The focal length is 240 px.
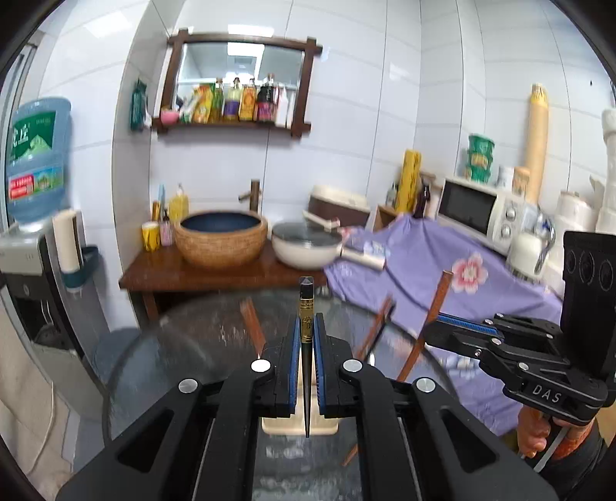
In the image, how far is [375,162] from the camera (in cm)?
124.5

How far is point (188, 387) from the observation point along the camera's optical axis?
6.3 centimetres

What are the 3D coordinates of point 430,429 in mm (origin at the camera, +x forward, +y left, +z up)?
(45, -34, -47)

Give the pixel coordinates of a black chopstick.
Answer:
[307,308]

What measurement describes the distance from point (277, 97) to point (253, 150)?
286mm

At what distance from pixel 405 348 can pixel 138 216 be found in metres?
1.116

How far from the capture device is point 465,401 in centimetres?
54.9

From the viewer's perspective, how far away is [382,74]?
100.9 cm

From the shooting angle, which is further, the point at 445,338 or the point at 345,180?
the point at 345,180

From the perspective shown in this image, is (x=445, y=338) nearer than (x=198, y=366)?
Yes

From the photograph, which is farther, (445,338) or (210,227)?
(210,227)

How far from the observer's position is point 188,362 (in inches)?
16.98

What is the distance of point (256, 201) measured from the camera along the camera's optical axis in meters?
1.069

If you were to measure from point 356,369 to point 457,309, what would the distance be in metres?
0.850

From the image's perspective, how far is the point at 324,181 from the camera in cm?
121.1

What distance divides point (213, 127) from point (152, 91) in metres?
0.377

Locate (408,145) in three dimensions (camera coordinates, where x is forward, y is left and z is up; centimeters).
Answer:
(125.6, -62.7, 70.5)

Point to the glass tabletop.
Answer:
(185, 347)

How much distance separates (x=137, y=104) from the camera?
0.548 m
